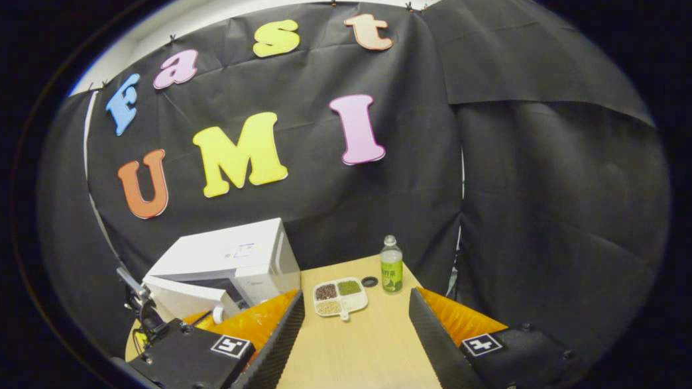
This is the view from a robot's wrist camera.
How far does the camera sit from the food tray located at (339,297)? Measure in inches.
22.6

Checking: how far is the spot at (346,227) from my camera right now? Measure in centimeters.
83.8

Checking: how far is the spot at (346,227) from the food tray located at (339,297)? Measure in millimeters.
334

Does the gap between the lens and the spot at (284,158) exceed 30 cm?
Yes.

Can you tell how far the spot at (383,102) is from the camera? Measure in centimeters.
72.1

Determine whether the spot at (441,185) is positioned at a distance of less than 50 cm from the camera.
No.

